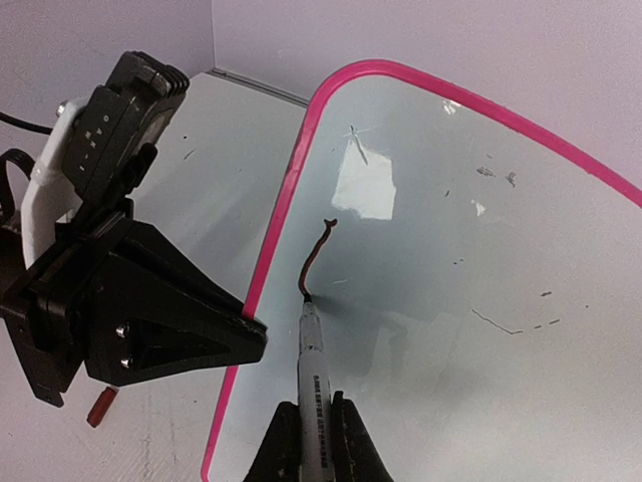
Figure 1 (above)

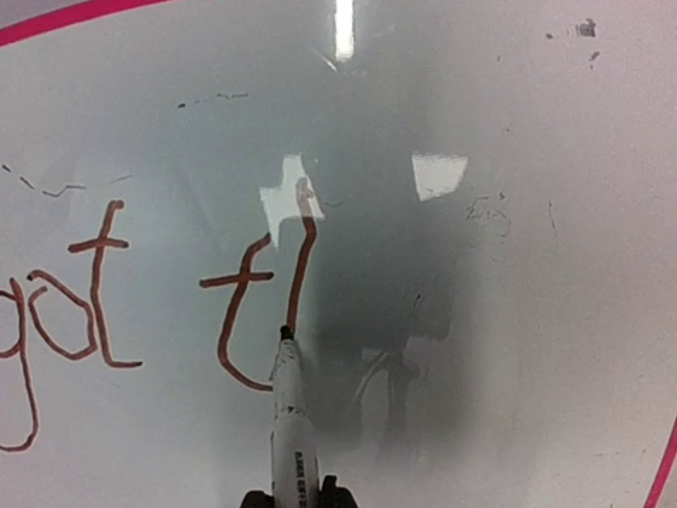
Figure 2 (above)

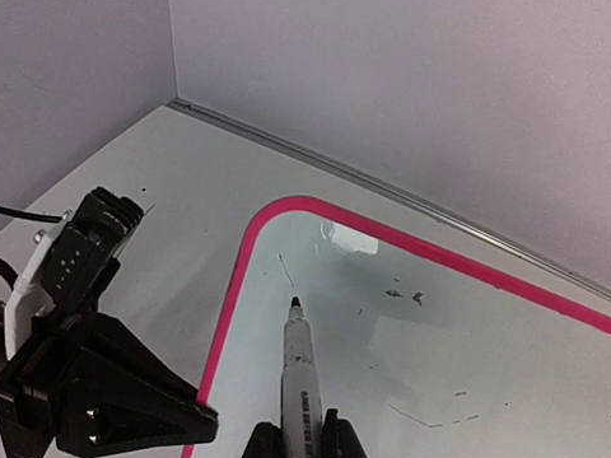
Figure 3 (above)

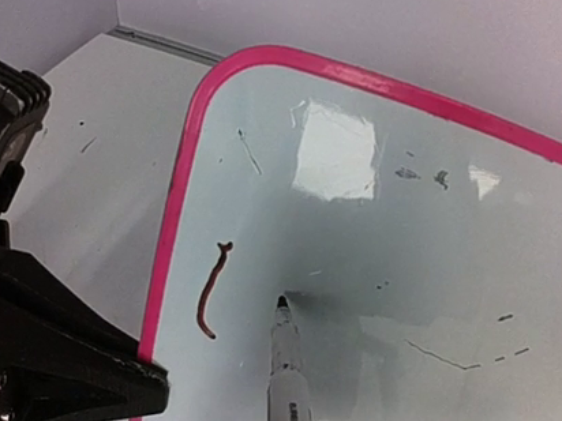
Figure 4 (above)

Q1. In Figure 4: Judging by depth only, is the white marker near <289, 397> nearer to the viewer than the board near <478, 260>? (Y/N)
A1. Y

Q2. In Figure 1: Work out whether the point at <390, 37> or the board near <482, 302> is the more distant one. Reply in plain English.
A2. Looks like the point at <390, 37>.

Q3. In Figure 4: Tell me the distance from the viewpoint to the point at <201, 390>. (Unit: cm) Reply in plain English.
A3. Maybe 17.1cm.

